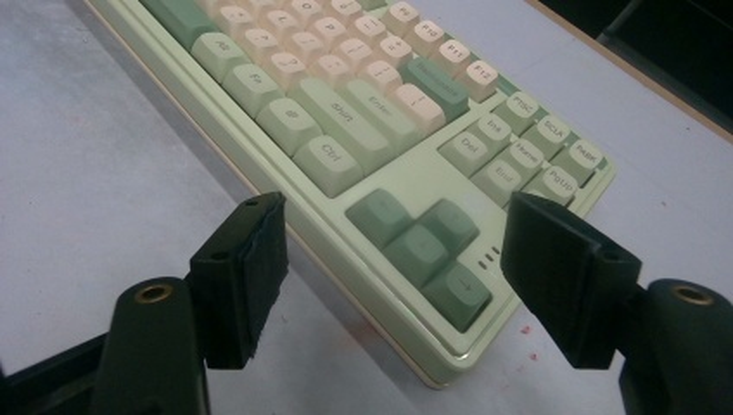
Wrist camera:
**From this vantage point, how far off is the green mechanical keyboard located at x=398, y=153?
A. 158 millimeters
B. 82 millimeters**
A

